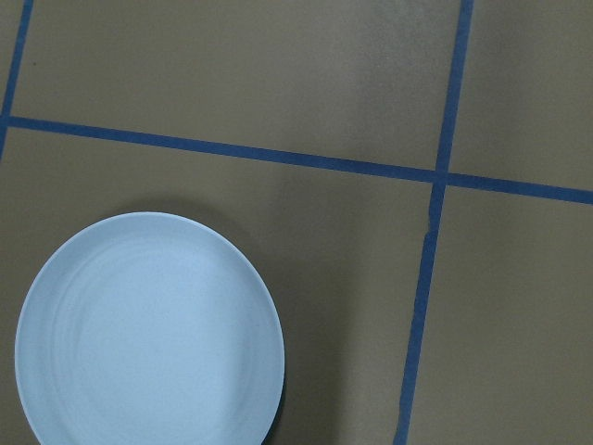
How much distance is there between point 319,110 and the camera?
0.363 metres

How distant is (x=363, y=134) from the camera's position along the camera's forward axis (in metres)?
0.357

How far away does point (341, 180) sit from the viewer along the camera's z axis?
358mm

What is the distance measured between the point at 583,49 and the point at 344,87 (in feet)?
0.625

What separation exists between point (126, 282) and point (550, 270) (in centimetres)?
34.7

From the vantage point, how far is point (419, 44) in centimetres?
35.5

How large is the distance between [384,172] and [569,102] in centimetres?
15.3

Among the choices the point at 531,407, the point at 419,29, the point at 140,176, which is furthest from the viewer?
the point at 140,176

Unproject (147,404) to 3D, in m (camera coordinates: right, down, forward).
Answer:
(-0.126, 0.155, 0.360)

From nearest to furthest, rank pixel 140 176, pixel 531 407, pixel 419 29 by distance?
pixel 531 407 → pixel 419 29 → pixel 140 176

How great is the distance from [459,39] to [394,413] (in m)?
0.309

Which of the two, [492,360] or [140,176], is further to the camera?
[140,176]

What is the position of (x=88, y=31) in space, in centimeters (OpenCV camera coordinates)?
(-19.4, -17.7, 39.7)

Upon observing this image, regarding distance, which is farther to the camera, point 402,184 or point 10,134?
point 10,134

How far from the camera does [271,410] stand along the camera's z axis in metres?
0.334

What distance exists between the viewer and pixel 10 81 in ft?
1.332

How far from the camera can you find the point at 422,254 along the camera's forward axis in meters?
0.345

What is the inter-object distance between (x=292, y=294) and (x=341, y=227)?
0.228 feet

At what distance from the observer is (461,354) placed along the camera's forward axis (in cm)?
33.7

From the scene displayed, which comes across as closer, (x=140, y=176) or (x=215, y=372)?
(x=215, y=372)

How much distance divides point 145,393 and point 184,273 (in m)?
0.107

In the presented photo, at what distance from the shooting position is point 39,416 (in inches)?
13.91

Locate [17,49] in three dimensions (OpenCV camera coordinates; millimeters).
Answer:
(-268, -164, 407)
